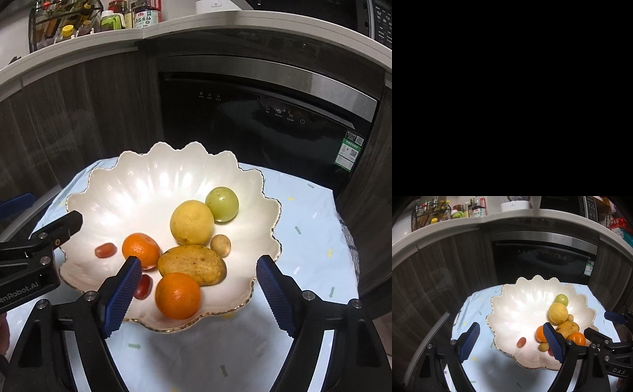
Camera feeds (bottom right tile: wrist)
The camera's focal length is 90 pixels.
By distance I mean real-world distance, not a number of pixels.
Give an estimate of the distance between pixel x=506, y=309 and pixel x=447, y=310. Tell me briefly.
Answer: Around 12.5 inches, point to point.
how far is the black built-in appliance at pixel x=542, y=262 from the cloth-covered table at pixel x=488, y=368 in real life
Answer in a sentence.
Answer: They're about 19.5 inches apart.
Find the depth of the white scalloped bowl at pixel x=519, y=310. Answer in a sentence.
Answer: The depth is 10.8 inches.
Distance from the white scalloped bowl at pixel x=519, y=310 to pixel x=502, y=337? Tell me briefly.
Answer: Somewhere around 4.4 inches.
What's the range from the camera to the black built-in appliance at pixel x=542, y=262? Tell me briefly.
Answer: Looks like 17.3 inches.
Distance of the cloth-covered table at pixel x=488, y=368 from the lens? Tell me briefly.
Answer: 6.3 inches from the camera.
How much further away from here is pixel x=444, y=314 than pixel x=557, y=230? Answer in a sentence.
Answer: Depth difference is 2.1 inches.
